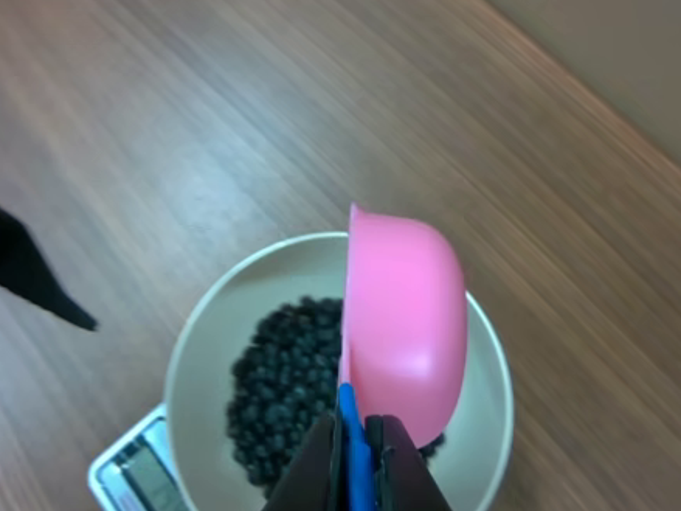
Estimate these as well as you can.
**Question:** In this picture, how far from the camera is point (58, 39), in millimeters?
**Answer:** 444 mm

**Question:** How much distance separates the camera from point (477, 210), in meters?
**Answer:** 0.382 m

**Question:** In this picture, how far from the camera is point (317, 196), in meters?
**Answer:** 0.389 m

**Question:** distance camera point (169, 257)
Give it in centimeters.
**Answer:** 37.6 cm

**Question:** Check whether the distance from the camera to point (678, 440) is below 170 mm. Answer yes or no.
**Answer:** No

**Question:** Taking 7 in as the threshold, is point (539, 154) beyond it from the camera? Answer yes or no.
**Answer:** Yes

